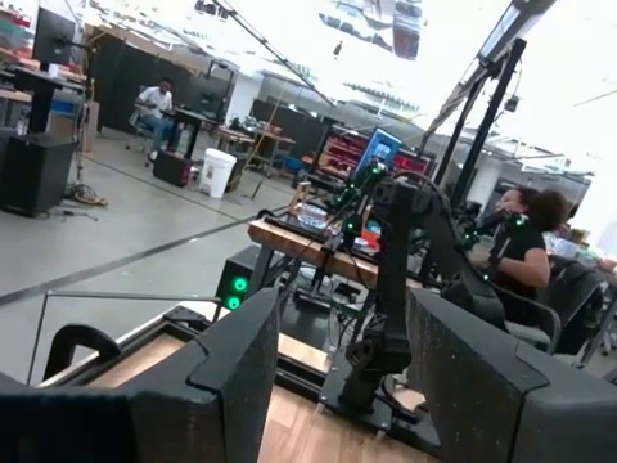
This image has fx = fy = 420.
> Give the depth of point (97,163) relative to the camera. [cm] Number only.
531.1
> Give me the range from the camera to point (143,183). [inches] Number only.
211.1
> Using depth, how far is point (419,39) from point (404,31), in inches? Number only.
8.2
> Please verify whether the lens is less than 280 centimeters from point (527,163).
No.
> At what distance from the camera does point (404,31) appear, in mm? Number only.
4993
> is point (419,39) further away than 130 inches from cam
Yes.
